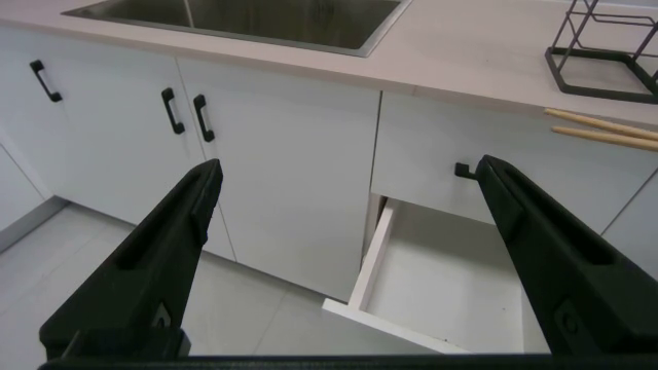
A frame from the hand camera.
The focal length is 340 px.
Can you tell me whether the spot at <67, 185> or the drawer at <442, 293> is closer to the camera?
the drawer at <442, 293>

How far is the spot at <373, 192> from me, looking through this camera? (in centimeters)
64.4 centimeters

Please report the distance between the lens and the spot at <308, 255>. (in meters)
0.843 meters

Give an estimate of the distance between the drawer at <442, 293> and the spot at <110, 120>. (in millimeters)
852 millimeters

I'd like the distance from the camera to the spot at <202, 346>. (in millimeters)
931 millimeters

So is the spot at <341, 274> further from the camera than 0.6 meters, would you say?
yes

